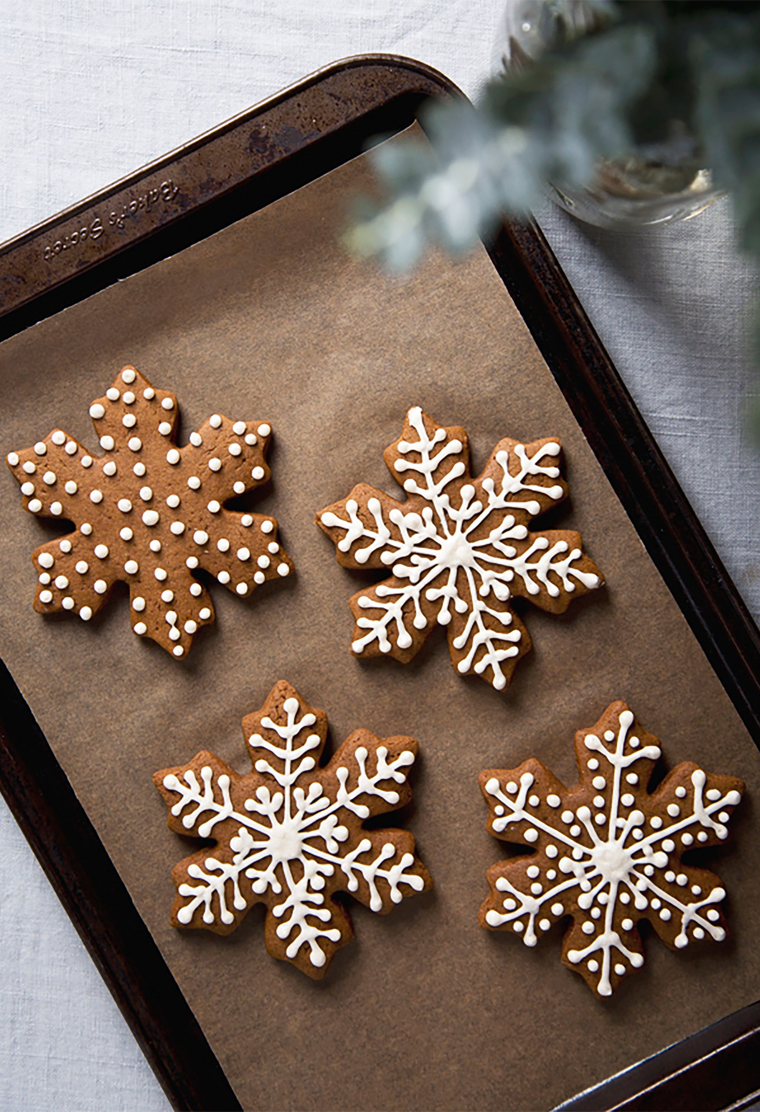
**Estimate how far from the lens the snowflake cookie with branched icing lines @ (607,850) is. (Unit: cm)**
47.9

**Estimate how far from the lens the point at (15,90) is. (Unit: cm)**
51.4

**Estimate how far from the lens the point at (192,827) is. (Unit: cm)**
48.1

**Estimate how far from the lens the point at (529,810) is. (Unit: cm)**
47.7

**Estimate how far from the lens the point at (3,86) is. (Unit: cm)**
51.4

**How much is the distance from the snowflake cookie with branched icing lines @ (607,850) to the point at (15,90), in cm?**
35.7

